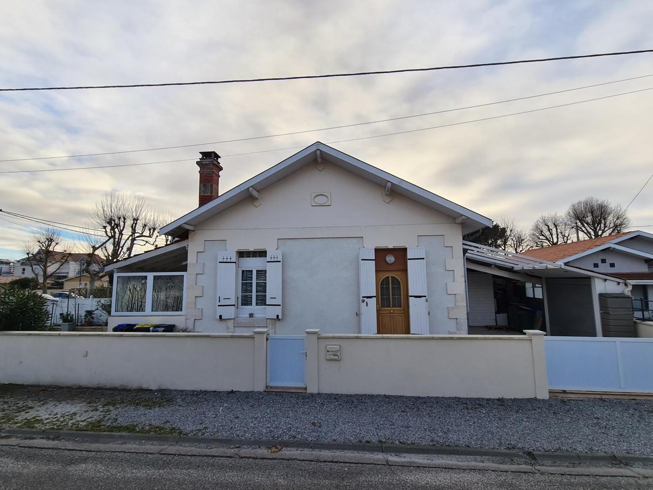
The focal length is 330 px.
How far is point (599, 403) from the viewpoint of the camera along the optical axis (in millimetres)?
5207

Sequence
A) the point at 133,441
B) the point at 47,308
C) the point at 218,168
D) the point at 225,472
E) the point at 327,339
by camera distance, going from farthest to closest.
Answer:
the point at 47,308 → the point at 218,168 → the point at 327,339 → the point at 133,441 → the point at 225,472

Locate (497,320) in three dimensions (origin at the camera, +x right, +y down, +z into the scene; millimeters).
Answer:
(6695, 2966, 13109)

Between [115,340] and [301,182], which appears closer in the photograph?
[115,340]

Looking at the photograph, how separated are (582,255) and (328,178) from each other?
958cm

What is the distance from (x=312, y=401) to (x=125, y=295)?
6199mm

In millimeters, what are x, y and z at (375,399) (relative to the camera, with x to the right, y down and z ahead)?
(794, 2504, 5434)

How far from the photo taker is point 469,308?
43.2 feet

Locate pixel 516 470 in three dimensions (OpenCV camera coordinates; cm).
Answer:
(206, 245, 362)

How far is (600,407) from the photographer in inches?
201

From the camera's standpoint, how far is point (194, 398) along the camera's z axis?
218 inches

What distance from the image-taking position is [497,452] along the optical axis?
3.92 m

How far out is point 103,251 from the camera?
2262cm

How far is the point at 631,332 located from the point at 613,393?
3.15 meters

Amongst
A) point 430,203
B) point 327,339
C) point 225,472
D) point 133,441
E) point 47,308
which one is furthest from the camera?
point 47,308

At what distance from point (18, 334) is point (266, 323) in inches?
187

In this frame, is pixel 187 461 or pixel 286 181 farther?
pixel 286 181

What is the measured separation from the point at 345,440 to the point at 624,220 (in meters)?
36.8

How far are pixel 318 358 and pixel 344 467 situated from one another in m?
2.15

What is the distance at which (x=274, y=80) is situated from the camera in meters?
6.50

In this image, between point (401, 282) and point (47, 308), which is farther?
point (47, 308)

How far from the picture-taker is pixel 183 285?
28.5ft

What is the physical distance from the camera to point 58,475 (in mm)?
3545
